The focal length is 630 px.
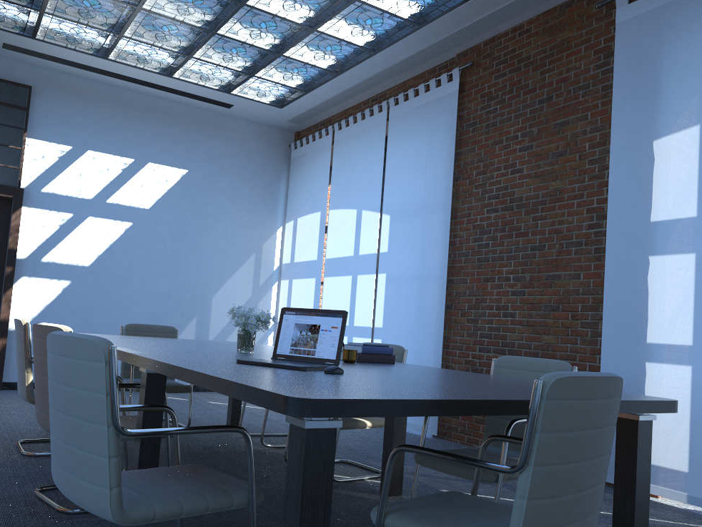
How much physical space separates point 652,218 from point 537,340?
140cm

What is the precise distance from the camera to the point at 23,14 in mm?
6692

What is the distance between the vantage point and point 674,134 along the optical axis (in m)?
4.49

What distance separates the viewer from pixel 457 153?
6575mm

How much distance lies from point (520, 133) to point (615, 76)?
1043 millimetres

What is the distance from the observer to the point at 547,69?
5.68 m

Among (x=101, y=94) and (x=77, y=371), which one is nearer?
(x=77, y=371)

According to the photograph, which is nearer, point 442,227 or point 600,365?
point 600,365

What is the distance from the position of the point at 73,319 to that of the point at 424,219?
4639 millimetres

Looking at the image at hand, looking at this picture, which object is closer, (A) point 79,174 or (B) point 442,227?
(B) point 442,227

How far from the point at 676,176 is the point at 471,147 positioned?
2.30m

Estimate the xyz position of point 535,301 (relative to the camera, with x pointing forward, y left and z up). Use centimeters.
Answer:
(545, -160, -33)

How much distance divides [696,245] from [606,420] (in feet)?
9.17

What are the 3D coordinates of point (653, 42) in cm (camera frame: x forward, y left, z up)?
(473, -224, 163)

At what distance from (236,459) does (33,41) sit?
5.50m

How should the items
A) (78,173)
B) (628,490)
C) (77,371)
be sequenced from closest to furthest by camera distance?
(77,371)
(628,490)
(78,173)

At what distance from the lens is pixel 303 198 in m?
9.22

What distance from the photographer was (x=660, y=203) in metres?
4.51

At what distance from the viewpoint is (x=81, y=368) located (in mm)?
1979

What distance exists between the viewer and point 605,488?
14.8 ft

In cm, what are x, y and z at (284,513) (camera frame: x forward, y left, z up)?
(178, 19, -71)

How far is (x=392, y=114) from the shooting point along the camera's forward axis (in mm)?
7542

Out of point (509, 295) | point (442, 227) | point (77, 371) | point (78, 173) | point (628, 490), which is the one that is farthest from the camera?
point (78, 173)
